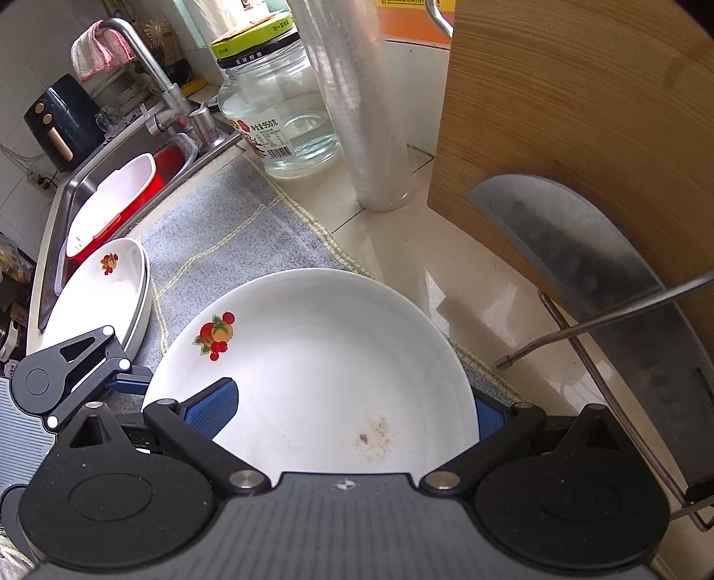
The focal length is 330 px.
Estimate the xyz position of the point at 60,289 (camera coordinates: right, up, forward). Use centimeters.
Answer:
(-45.6, 2.7, 38.4)

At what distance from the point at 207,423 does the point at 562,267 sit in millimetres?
145

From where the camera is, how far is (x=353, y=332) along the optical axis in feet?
0.504

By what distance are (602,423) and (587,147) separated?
0.286 feet

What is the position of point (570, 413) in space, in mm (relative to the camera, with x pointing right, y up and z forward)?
(121, -58, 143)

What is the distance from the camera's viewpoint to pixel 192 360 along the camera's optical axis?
0.545 feet

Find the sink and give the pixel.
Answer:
(62, 214)

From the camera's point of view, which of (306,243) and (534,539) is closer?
(534,539)

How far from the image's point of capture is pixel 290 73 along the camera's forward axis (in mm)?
214

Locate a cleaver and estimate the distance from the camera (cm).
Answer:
(593, 276), 9.5 cm

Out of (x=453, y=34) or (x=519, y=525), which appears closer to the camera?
(x=519, y=525)

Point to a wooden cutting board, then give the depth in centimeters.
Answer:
(580, 134), 7.9 centimeters

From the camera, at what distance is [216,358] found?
0.169 m

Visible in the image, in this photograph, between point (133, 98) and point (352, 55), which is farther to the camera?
point (133, 98)

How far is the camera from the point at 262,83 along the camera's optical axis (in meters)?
0.217

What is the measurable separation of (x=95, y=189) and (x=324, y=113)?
831mm

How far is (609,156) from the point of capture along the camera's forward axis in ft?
0.243

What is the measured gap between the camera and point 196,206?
316mm

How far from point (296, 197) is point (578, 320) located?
0.243 metres

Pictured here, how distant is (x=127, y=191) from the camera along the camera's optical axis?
1.641 feet
